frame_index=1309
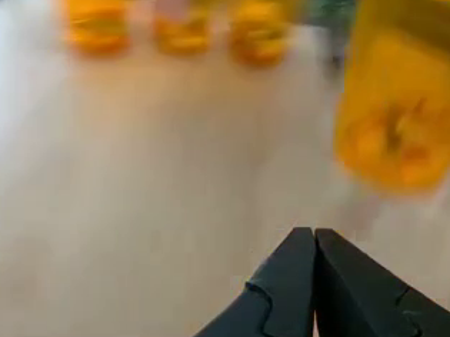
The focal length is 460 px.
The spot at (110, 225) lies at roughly 20.4 centimetres from the camera.
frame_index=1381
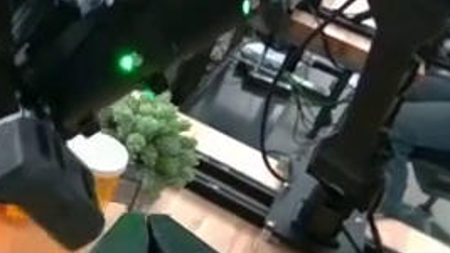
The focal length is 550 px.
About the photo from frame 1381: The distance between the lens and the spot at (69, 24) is 25.4 centimetres.
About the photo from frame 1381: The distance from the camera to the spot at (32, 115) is 26.4 centimetres.
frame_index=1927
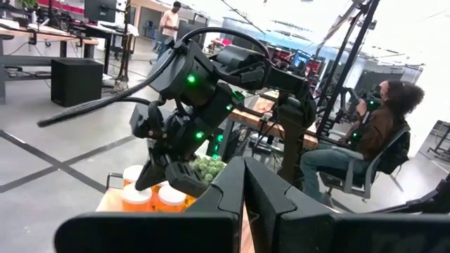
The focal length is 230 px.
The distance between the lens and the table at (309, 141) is 162.5 centimetres.
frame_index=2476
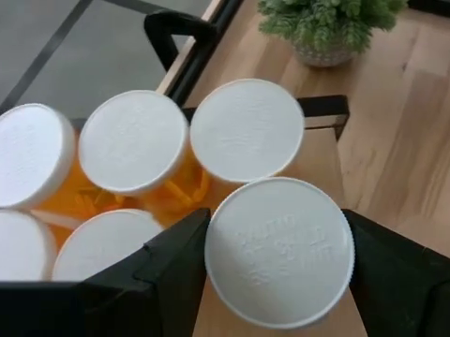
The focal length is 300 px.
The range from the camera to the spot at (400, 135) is 30.6 centimetres.
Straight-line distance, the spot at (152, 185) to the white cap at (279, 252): 4.9 centimetres.
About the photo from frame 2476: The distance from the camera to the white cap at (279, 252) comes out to 9.1 centimetres.
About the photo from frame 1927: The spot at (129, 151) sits 242.1 centimetres from the camera.
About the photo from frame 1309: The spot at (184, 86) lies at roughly 25.4 centimetres from the camera.
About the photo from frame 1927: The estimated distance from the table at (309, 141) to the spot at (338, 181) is 42.3 centimetres.
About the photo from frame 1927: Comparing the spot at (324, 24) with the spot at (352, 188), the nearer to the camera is the spot at (352, 188).
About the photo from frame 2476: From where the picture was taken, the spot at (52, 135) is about 11.9 centimetres away.
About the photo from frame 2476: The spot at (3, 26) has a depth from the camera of 176.3 centimetres.
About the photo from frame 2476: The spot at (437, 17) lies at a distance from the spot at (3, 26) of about 212.5 centimetres.
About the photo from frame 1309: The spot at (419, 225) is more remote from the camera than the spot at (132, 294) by 19.6 centimetres.
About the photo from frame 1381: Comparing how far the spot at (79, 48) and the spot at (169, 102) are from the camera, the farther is the spot at (169, 102).
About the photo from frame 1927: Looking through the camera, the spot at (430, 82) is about 414.3 centimetres away.
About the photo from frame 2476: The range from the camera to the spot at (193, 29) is 35.2 centimetres.
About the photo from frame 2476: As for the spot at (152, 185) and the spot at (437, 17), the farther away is the spot at (437, 17).
